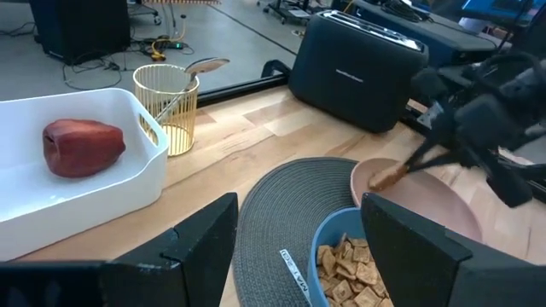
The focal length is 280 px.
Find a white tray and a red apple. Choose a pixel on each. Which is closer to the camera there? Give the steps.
White tray: pixel (54, 205), depth ≈ 23.4 cm
Red apple: pixel (84, 145), depth ≈ 29.4 cm
Depths: 23.4 < 29.4
Answer: white tray
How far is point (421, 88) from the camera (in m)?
0.339
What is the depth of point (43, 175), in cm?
31.0
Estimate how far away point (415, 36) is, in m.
0.972
